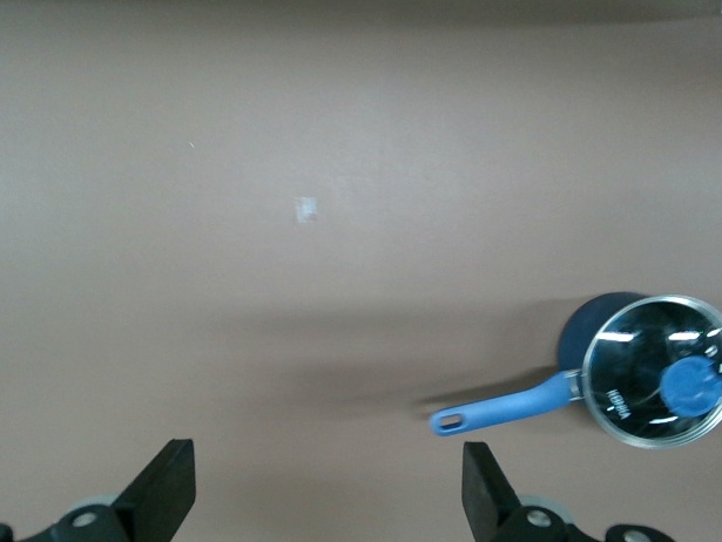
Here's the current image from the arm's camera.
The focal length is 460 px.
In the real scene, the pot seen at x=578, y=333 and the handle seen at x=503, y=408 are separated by 133 mm, point to point.
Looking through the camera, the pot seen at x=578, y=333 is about 526 mm away.
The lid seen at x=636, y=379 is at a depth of 490 mm.
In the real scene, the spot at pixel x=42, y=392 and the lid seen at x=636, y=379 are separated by 718 mm, point to point.
